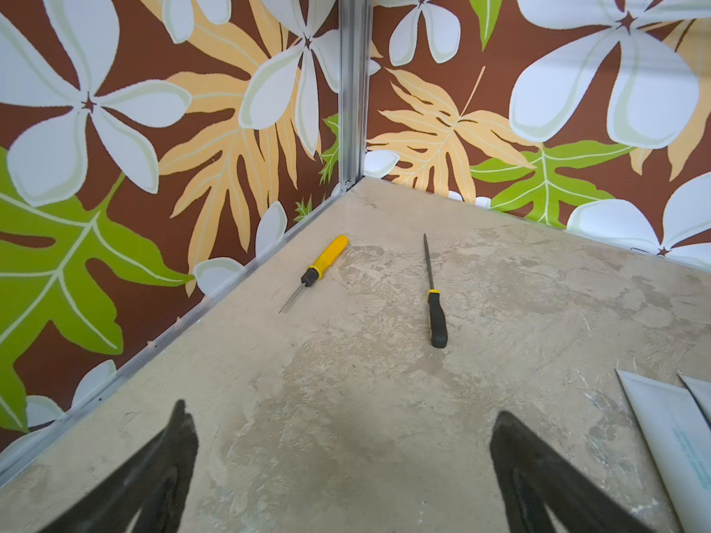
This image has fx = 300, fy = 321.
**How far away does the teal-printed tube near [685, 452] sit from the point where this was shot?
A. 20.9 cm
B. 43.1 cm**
A

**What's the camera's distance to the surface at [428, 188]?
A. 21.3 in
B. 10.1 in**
A

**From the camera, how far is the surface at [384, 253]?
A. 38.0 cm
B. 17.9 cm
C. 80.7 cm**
A

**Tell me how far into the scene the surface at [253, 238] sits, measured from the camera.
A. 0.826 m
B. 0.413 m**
B

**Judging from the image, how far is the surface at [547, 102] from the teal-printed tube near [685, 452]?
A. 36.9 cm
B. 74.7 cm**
A

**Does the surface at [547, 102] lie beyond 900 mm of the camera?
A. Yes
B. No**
B

